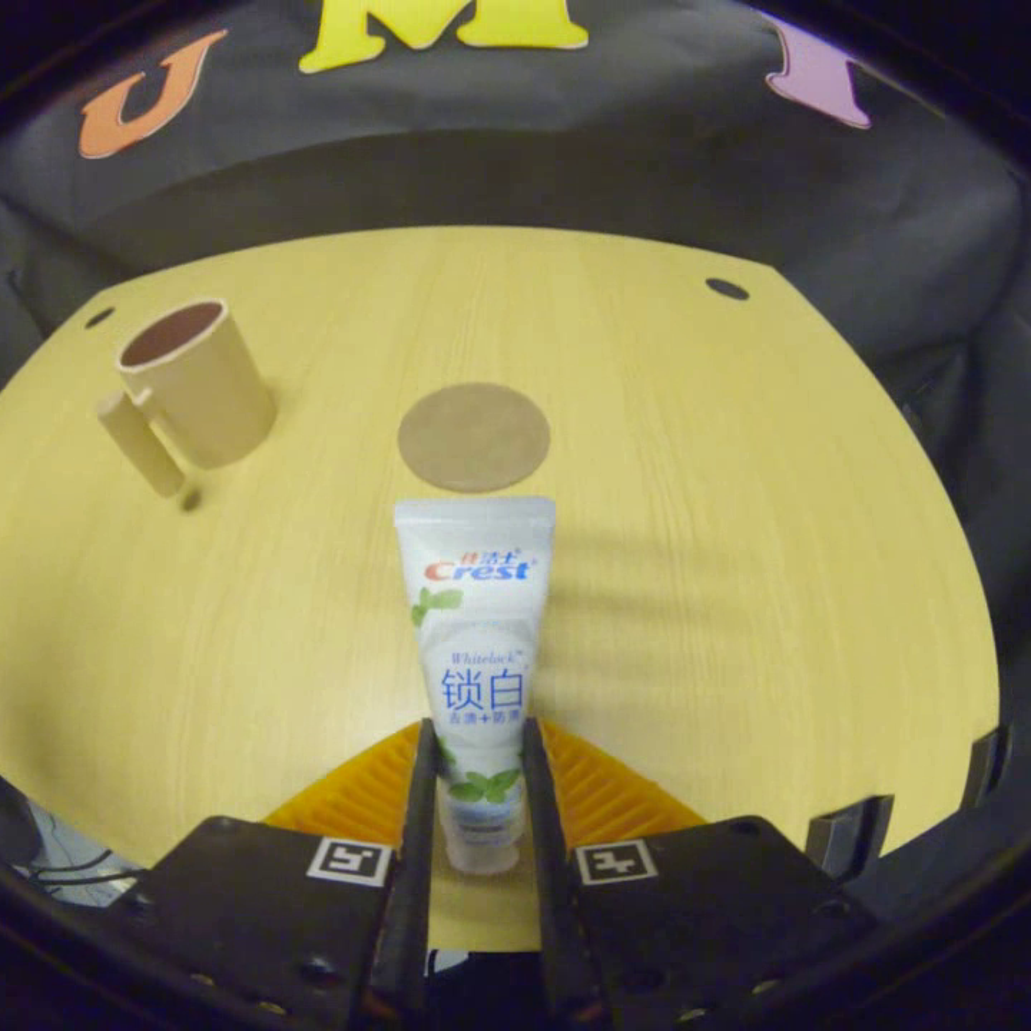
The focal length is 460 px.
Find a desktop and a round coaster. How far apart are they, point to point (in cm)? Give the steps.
Desktop: at (745, 573), depth ≈ 21.9 cm
Round coaster: at (474, 438), depth ≈ 26.7 cm
Gap in the image plane ≈ 17.0 cm
Depth gap = 26.7 - 21.9 = 4.8 cm
Distance = √(gap in the image plane² + depth gap²) = √(17.0² + 4.8²) = 17.7 cm
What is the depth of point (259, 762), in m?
0.168
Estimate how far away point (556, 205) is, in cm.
43.7
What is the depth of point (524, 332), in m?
0.332
